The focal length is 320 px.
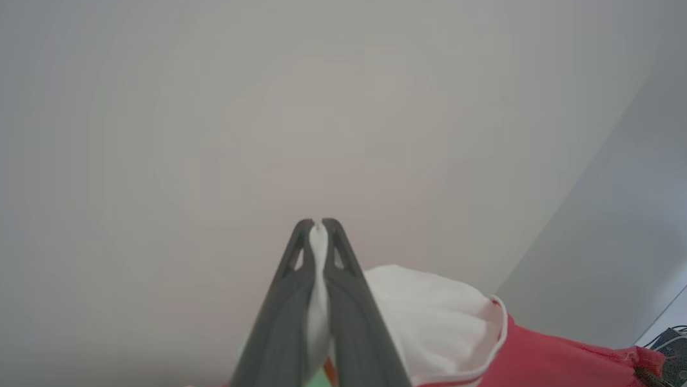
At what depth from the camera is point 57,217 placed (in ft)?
0.831

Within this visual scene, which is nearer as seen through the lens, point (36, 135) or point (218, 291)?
point (36, 135)

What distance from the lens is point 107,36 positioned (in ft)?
0.712

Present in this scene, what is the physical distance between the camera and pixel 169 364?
35.1cm

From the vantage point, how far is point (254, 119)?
0.280 meters

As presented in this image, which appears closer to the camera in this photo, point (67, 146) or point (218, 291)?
point (67, 146)

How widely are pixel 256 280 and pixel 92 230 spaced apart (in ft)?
0.542

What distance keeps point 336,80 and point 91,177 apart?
0.780 feet

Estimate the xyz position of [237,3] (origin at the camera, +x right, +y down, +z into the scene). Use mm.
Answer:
(-87, -157, 242)

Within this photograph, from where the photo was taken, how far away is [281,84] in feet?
0.915

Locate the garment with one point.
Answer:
(556, 370)

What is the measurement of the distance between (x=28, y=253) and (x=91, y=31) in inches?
8.01

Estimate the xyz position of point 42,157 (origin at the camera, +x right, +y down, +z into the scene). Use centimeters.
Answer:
(-24.6, -2.9, 23.2)

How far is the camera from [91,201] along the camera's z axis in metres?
0.259

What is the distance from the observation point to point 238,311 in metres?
0.356

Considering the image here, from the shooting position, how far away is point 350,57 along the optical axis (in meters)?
0.302

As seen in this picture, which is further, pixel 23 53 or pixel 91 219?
pixel 91 219

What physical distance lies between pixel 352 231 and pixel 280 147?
0.141 metres
